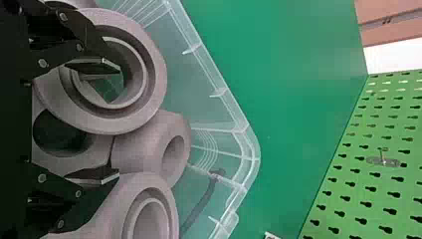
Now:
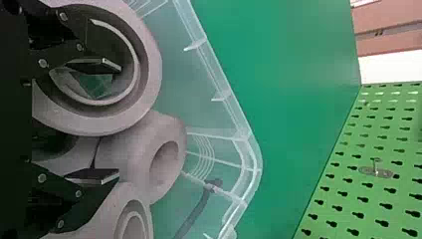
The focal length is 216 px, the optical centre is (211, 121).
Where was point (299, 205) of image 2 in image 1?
[307, 196]
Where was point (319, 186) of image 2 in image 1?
[327, 178]
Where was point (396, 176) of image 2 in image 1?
[403, 165]
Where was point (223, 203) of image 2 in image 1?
[226, 190]
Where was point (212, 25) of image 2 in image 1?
[212, 26]
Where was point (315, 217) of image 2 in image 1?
[323, 208]
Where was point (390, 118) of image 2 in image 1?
[398, 107]
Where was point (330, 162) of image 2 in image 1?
[338, 154]
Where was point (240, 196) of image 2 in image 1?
[240, 183]
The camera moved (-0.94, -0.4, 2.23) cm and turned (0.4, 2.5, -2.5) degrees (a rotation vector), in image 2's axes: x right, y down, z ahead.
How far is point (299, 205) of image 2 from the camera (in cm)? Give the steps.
Match in image 1: (307, 196)
Lens distortion: small
Without the rotation = (307, 196) rotated by (-0.4, -2.5, 2.5) degrees = (293, 200)
Shift in x = 293 - 299 = -6 px, too small to triangulate
Estimated depth ≈ 60.4 cm
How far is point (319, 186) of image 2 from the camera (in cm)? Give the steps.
Match in image 1: (327, 178)
Lens distortion: small
Without the rotation = (327, 178) rotated by (-0.4, -2.5, 2.5) degrees = (313, 183)
Shift in x = 313 - 319 = -6 px, too small to triangulate
Estimated depth ≈ 67.1 cm
